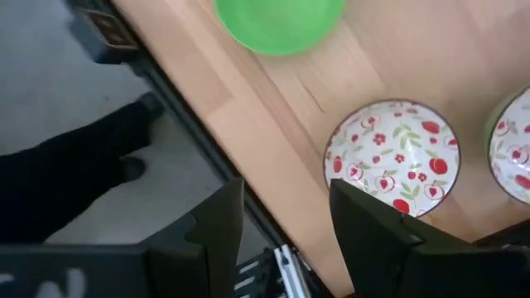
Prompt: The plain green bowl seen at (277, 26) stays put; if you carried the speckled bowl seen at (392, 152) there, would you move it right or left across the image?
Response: Left.

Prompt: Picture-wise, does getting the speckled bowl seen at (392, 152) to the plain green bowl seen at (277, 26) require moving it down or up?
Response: Up.

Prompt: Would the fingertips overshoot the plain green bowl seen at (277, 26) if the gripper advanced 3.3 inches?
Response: No.

